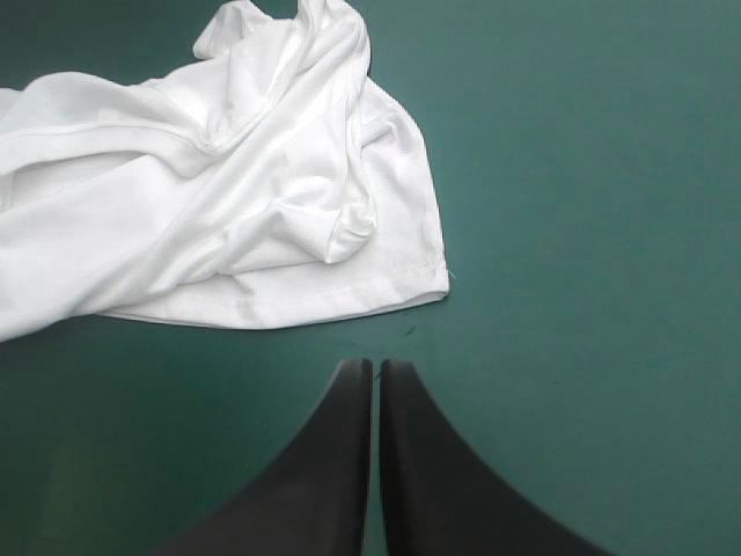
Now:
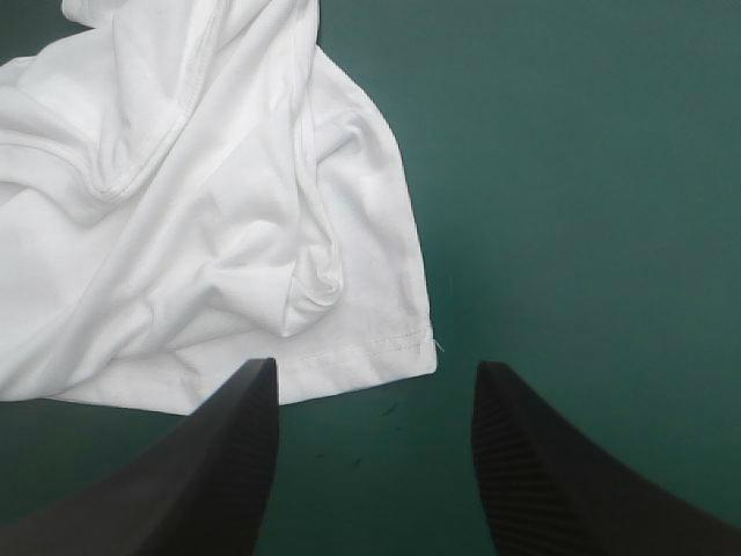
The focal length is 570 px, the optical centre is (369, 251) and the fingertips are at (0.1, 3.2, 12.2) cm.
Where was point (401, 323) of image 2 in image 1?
[420, 258]
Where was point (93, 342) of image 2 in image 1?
[172, 262]
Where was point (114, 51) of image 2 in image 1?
[226, 68]
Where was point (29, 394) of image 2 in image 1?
[109, 303]
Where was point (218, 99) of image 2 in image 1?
[295, 98]
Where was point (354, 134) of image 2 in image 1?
[391, 128]
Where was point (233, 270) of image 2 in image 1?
[293, 206]
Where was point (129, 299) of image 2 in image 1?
[208, 228]
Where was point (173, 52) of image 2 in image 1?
[269, 67]
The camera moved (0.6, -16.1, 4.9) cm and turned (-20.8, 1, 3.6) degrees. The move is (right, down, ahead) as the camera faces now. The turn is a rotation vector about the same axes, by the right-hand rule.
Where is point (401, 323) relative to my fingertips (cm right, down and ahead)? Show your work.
Same point in image 1: (420, 258)
Lens distortion: small
With the camera's turn undone = (420, 258) rotated by (20.8, -1, -3.6) degrees = (406, 40)
Disparity in y = 40 - 323 = -283 px
Pixels from centre = 40 - 251 = -211 px
Depth = (focal length × move down - pixels from centre × move ahead) / disparity = (570 × (-16.1) - (-211) × 4.9) / (-283) = (-9177 - (-1033.9)) / (-283) = -8143.1 / (-283) = 28.8 cm
Right of the camera = (x - centre x) × depth / focal length = (401 - 369) × 28.8 / 570 = 1.6 cm
Down from the camera = (y - centre y) × depth / focal length = (323 - 251) × 28.8 / 570 = 3.6 cm
Offset = (right, down, depth) - fingertips = (1.6, 3.6, 28.8) - (0.1, 3.2, 12.2) = (1.5, 0.4, 16.6) cm
Between the fingers? no
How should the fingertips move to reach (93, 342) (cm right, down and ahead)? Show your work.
Same point in image 1: (172, 262)
Lens distortion: small
With the camera's turn undone = (172, 262) rotated by (20.8, -1, -3.6) degrees = (143, 61)
Disparity in y = 61 - 342 = -281 px
Pixels from centre = 61 - 251 = -190 px
Depth = (focal length × move down - pixels from centre × move ahead) / disparity = (570 × (-16.1) - (-190) × 4.9) / (-281) = (-9177 - (-931)) / (-281) = -8246 / (-281) = 29.3 cm
Right of the camera = (x - centre x) × depth / focal length = (93 - 369) × 29.3 / 570 = -14.2 cm
Down from the camera = (y - centre y) × depth / focal length = (342 - 251) × 29.3 / 570 = 4.7 cm
Offset = (right, down, depth) - fingertips = (-14.2, 4.7, 29.3) - (0.1, 3.2, 12.2) = (-14.3, 1.5, 17.1) cm
Between the fingers? no
